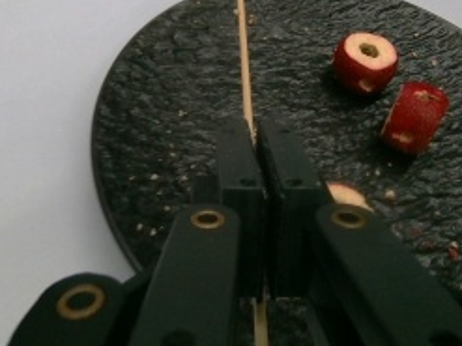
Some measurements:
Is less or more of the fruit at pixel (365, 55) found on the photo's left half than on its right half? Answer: Less
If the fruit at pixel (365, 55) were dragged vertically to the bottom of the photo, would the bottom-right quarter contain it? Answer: Yes
